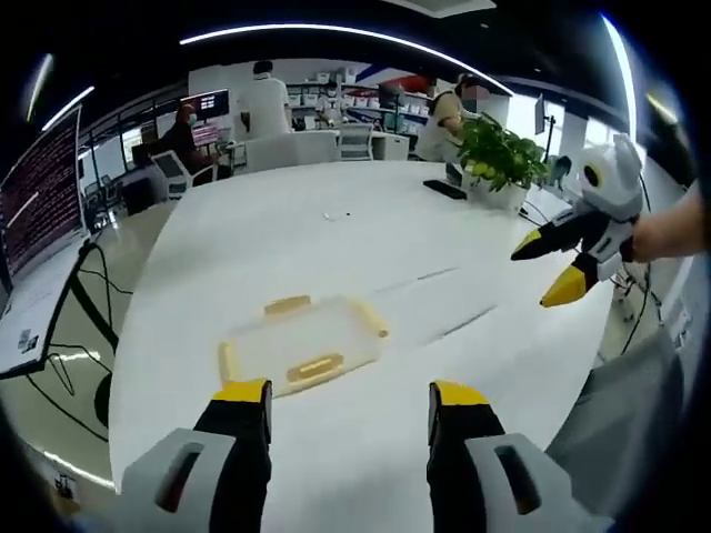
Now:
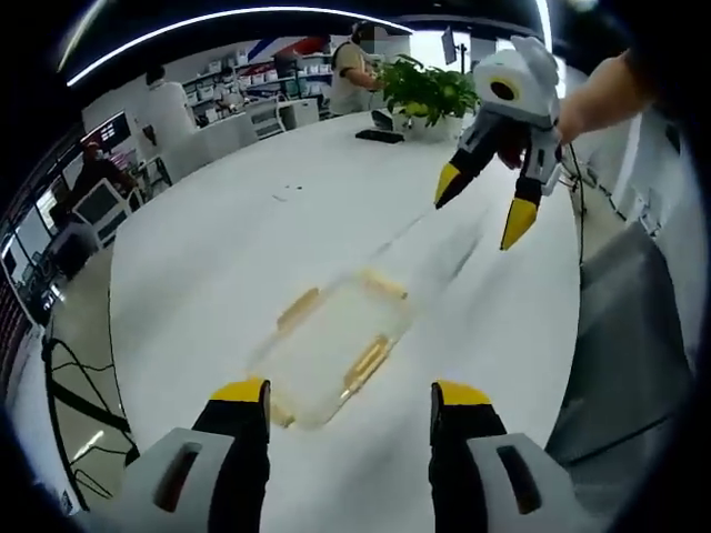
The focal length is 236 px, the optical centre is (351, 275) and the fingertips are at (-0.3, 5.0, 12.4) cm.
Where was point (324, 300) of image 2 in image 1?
[315, 310]
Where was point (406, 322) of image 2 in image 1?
[372, 356]
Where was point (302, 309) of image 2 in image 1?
[291, 309]
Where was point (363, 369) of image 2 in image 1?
[309, 374]
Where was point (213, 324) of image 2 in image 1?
[219, 294]
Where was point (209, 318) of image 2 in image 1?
[218, 288]
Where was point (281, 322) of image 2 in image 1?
[268, 310]
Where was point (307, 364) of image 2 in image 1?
[270, 352]
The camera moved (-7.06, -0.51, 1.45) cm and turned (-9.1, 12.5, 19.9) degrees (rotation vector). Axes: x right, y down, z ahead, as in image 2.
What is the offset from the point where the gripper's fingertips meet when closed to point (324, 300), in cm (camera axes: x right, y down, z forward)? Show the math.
In image 1: (315, 310)
Lens distortion: small
With the camera's turn undone = (315, 310) rotated by (9.1, -12.5, -19.9) degrees = (270, 293)
Shift in x = 270 - 324 = -54 px
Pixels from centre = 270 - 351 = -81 px
Depth = (focal length * move right - pixels from centre * move ahead) / shift = (236 * (-7.06) - (-81) * 1.45) / (-54) = (-1666.16 - (-117.45)) / (-54) = -1548.71 / (-54) = 28.7 cm
Right of the camera = (x - centre x) * depth / focal length = (324 - 351) * 28.7 / 236 = -3.3 cm
Down from the camera = (y - centre y) * depth / focal length = (300 - 275) * 28.7 / 236 = 3.0 cm
Offset = (right, down, depth) - fingertips = (-3.3, 3.0, 28.7) - (-0.3, 5.0, 12.4) = (-3.0, -2.0, 16.3) cm
Between the fingers? no
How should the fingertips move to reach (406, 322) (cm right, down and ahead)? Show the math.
In image 1: (372, 356)
Lens distortion: small
With the camera's turn undone = (372, 356) rotated by (9.1, -12.5, -19.9) degrees = (340, 314)
Shift in x = 340 - 406 = -66 px
Pixels from centre = 340 - 351 = -11 px
Depth = (focal length * move right - pixels from centre * move ahead) / shift = (236 * (-7.06) - (-11) * 1.45) / (-66) = (-1666.16 - (-15.95)) / (-66) = -1650.21 / (-66) = 25.0 cm
Right of the camera: about 6.0 cm
Down from the camera: about 5.2 cm
Offset = (right, down, depth) - fingertips = (6.0, 5.2, 25.0) - (-0.3, 5.0, 12.4) = (6.3, 0.2, 12.6) cm
Between the fingers? no
